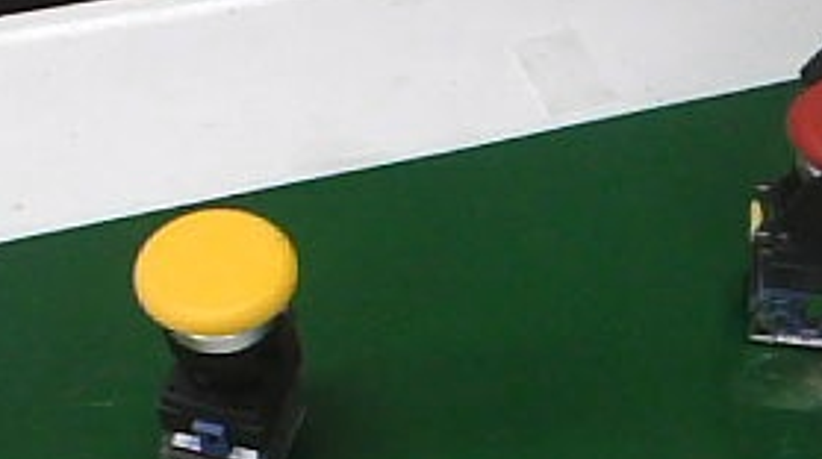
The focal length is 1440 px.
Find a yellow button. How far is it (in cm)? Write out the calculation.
Pixel: (216, 272)
Edges: (134, 272), (296, 272)
Size in pixels = 296 - 134 = 162 px
Real size ≈ 3.6 cm
Distance = focal length × real size / size in pixels = 1440 × 3.6 / 162 = 32.0 cm
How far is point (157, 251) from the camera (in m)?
0.325
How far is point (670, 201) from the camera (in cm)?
44.9
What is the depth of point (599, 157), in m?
0.462
